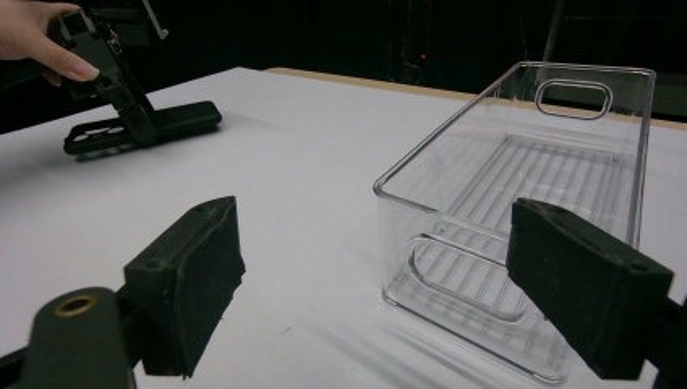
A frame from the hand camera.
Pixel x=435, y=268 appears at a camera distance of 8.4 inches.
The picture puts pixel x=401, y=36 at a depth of 77.0 inches.
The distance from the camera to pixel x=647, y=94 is 9.4 inches.
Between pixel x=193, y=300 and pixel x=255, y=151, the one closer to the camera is pixel x=193, y=300.
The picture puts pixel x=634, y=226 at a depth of 4.8 inches.
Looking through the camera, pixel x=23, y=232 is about 10.9 inches away.
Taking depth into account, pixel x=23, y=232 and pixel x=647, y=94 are 18.6 inches apart.
